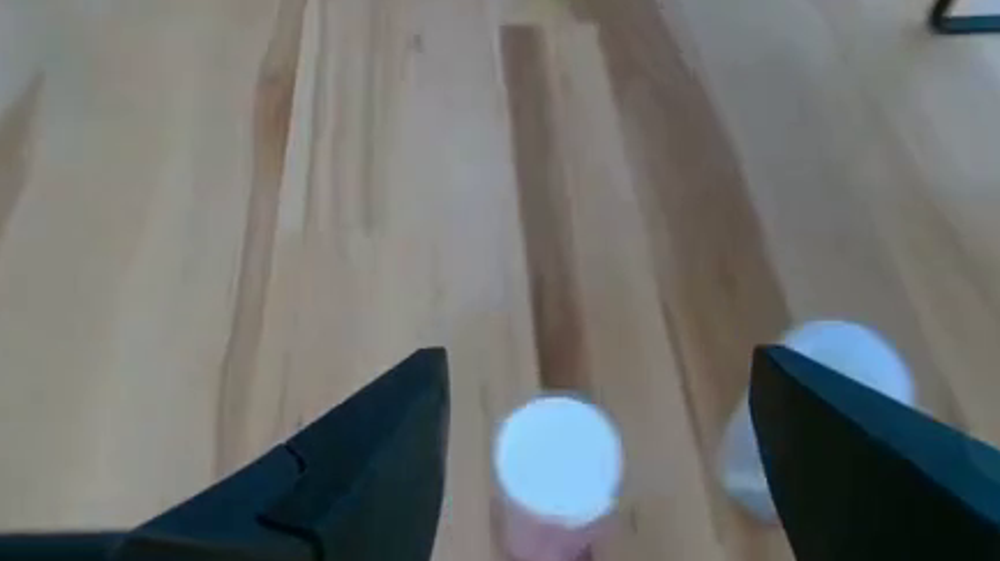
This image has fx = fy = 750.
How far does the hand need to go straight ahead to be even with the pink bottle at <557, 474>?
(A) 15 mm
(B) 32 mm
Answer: B
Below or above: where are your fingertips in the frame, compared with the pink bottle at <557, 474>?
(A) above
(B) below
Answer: A
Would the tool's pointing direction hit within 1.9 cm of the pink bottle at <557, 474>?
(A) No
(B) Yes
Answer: A
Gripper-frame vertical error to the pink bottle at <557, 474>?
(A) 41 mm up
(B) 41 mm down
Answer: B
